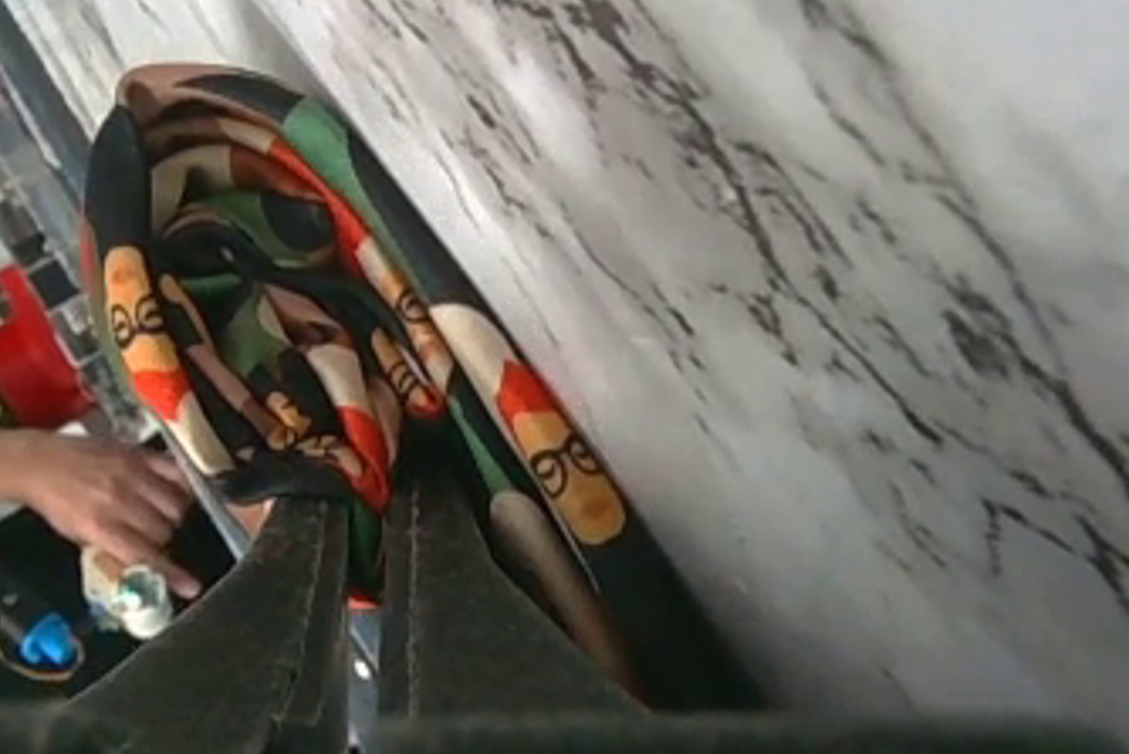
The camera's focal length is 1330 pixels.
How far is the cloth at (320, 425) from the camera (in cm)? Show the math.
Actual size ≈ 3.1 cm
Edges: (228, 499), (479, 298)
Size in pixels = √((479 - 228)² + (499 - 298)²) = 322 px
Depth = focal length · actual size / size in pixels = 1330 · 3.1 / 322 = 12.8 cm
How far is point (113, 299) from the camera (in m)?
0.131
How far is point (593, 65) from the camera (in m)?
0.076
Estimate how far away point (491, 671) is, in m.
0.085
